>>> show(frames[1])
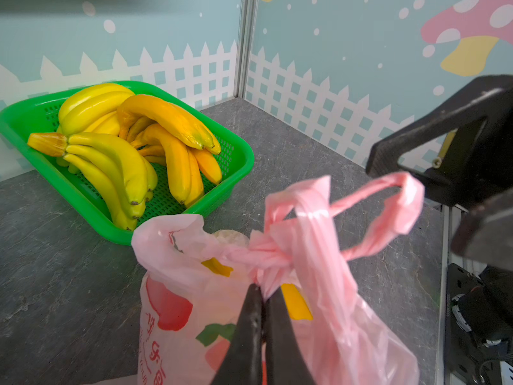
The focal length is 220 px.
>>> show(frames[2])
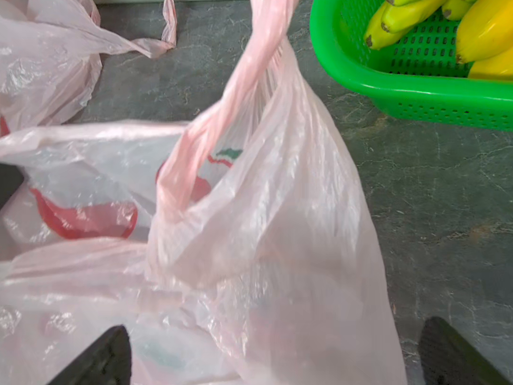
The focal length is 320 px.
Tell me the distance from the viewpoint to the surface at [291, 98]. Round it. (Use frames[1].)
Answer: 71 cm.
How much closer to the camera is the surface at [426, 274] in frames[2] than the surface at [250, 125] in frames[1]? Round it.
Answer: 42 cm.
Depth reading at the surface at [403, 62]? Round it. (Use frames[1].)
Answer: 48 cm.
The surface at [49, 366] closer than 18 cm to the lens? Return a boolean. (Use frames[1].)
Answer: False
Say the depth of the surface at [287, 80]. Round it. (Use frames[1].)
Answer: 69 cm.
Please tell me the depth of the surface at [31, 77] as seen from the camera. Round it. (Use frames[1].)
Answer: 38 cm.
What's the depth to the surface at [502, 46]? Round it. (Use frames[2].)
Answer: 19 cm.
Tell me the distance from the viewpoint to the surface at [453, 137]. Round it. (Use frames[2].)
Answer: 25 cm.
